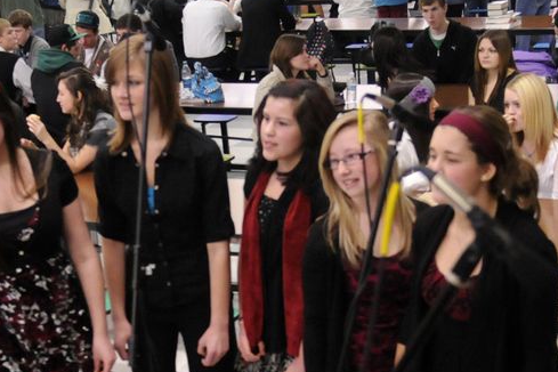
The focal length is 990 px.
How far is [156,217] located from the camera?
9.18 ft

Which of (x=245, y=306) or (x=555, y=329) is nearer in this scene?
(x=555, y=329)

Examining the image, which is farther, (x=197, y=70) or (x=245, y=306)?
(x=197, y=70)

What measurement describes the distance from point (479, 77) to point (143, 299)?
247 centimetres

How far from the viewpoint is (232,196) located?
15.6ft

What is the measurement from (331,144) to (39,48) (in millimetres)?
3679

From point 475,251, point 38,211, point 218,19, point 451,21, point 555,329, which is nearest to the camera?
point 475,251

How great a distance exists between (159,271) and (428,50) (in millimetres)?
3532

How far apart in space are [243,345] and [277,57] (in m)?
2.29

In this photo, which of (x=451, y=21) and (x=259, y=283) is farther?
(x=451, y=21)

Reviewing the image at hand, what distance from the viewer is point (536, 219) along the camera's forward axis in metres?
2.26

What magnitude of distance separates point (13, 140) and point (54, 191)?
0.55 feet

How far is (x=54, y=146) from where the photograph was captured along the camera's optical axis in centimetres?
492

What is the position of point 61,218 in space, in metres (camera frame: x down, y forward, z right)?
(0.09, 2.64, -0.58)

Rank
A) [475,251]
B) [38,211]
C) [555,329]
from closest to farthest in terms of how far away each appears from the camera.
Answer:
1. [475,251]
2. [555,329]
3. [38,211]

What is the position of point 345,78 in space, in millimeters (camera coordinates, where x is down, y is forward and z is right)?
(-1027, 9702, 636)

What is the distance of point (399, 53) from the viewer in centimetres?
561

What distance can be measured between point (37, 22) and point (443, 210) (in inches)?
332

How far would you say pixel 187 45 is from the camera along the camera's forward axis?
314 inches

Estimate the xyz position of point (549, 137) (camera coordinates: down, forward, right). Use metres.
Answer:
(-0.18, 3.84, 1.04)

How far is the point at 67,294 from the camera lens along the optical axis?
2649 mm

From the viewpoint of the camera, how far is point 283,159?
2781 mm

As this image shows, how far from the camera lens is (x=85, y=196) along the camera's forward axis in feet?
14.5
